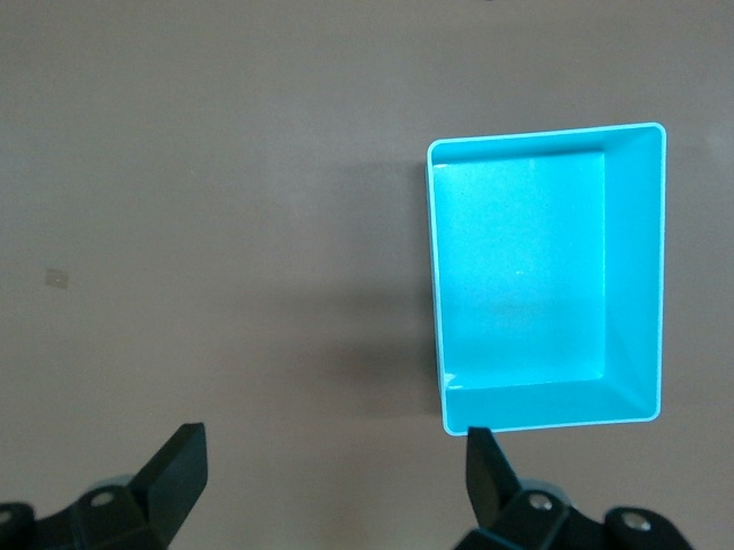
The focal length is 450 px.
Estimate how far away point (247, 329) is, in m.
0.577
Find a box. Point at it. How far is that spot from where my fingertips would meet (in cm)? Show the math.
Where the fingertips would meet: at (340, 438), depth ≈ 16.4 cm
Box: at (521, 275), depth ≈ 56.1 cm
Forward = object depth − fingertip depth = 56.1 − 16.4 = 39.7 cm
Right of the fingertips ≈ 20.2 cm
Down from the fingertips ≈ -6.1 cm
Distance = √(forward² + right² + down²) = √(39.7² + 20.2² + (-6.1)²) = 45.0 cm
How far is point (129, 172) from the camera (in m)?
0.549
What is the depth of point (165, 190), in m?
0.552
